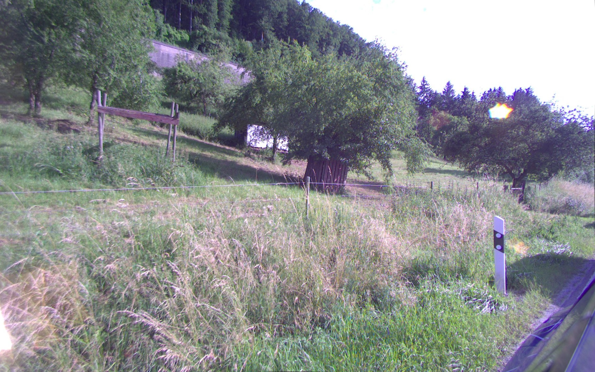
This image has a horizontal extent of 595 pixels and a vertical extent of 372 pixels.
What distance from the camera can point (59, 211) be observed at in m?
5.19

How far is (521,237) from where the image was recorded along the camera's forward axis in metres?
7.48

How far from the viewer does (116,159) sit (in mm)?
6958

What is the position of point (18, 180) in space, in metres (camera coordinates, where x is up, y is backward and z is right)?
(0.04, -5.93, -5.31)

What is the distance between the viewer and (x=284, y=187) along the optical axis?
11004 mm

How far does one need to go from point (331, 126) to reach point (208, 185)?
5655 mm

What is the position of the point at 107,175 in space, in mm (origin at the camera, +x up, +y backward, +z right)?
(151, -6905, -4172)

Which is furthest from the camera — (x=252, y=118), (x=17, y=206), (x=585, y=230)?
(x=252, y=118)

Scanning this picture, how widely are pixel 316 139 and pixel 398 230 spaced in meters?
7.33

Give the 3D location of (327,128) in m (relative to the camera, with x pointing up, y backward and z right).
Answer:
(2.03, -12.08, 1.32)

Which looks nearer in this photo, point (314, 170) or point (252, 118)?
point (314, 170)

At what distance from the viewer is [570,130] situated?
18.7 metres

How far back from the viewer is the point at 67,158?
22.0 ft

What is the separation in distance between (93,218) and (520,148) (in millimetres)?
26929

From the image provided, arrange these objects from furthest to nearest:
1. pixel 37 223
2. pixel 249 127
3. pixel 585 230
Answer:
pixel 249 127
pixel 585 230
pixel 37 223

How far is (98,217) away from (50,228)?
73cm

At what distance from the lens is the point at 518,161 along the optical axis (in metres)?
19.2

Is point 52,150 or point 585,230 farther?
point 585,230

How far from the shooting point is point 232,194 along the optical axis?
7.92m

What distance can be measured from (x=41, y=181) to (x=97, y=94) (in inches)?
82.5

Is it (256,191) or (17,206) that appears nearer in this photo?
(17,206)

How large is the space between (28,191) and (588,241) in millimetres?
12257

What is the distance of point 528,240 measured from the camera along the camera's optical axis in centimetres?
699
